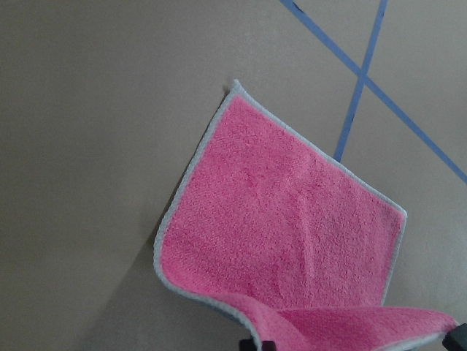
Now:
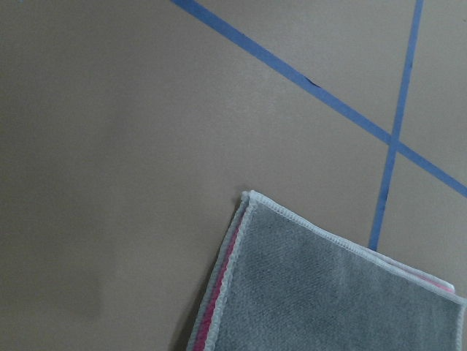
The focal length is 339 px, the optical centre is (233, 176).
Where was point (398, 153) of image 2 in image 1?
[365, 85]
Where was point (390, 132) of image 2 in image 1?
[360, 66]
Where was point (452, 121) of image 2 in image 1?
[413, 69]
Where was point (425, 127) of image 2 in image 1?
[389, 69]
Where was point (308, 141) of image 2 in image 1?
[290, 55]
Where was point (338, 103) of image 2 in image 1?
[318, 30]
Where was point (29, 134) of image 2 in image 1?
out of view
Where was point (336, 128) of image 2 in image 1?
[314, 50]
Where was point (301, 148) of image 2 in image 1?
[284, 59]
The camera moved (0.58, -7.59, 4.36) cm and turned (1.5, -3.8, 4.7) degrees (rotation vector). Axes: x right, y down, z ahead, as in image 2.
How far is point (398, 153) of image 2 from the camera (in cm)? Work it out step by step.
Same point in image 1: (365, 85)
Lens distortion: small
Without the rotation = (365, 85) rotated by (-1.5, 3.8, -4.7) degrees = (383, 80)
Shift in y = 80 - 153 = -73 px
Pixels from centre = 80 - 176 = -96 px
Depth = (focal length * move down - pixels from centre * move ahead) / shift = (339 * (-7.59) - (-96) * 4.36) / (-73) = (-2573.01 - (-418.56)) / (-73) = -2154.45 / (-73) = 29.5 cm
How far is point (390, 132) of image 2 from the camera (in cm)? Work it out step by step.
Same point in image 1: (360, 66)
Lens distortion: small
Without the rotation = (360, 66) rotated by (-1.5, 3.8, -4.7) degrees = (376, 62)
Shift in y = 62 - 132 = -70 px
Pixels from centre = 62 - 176 = -114 px
Depth = (focal length * move down - pixels from centre * move ahead) / shift = (339 * (-7.59) - (-114) * 4.36) / (-70) = (-2573.01 - (-497.04)) / (-70) = -2075.97 / (-70) = 29.7 cm
